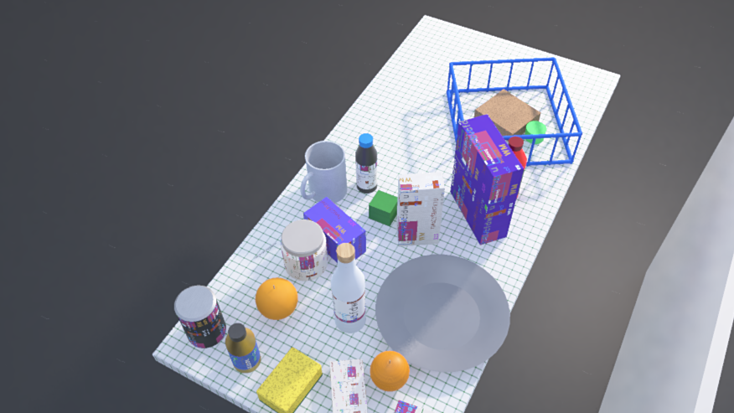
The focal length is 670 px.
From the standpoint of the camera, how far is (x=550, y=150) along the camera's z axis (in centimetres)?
155.8

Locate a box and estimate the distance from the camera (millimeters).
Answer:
(508, 113), 1592 millimeters

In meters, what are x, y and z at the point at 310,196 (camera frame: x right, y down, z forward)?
(-0.121, -0.022, 1.442)

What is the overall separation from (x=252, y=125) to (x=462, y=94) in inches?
46.91

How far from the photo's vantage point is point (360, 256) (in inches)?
54.35

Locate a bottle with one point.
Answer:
[348, 291]

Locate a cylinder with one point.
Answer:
(535,129)

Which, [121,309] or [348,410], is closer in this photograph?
[348,410]

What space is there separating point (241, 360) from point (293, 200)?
0.412 m

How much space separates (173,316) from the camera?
212.4 cm

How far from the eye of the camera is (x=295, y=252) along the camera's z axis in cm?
127.1

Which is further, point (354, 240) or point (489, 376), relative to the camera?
point (489, 376)

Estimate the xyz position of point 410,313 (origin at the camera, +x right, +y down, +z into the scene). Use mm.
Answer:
(84, 206, 1291)

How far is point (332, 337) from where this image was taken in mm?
1267

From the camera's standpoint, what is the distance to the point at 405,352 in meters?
1.225

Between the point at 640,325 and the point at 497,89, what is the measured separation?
2.410 feet

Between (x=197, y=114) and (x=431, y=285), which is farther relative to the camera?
(x=197, y=114)

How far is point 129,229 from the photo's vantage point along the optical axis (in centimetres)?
234.0

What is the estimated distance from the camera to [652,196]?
2.399 m

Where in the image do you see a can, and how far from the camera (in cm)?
(200,316), 117.4 cm

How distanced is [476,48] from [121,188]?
1409 millimetres
